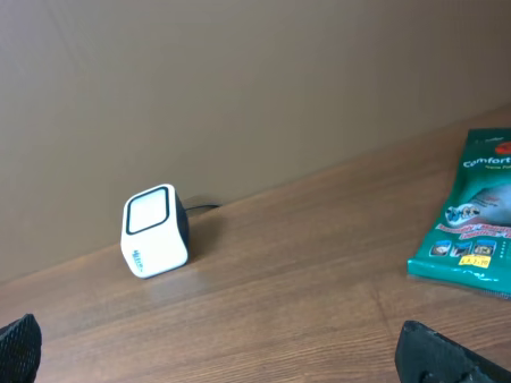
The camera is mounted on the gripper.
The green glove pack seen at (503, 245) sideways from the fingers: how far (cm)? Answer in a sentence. The left/right gap between the gripper fingers and the green glove pack seen at (503, 245) measures 24.0 centimetres to the right.
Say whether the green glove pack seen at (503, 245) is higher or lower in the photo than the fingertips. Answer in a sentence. The green glove pack seen at (503, 245) is higher in the photo.
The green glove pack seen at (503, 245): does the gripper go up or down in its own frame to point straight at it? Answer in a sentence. For pointing at the green glove pack seen at (503, 245), the required vertical shift in the gripper frame is down.
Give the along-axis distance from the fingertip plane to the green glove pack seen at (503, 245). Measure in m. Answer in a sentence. Ignoring sideways offset, the green glove pack seen at (503, 245) is ahead of the fingertips along the approach axis by 0.197 metres.
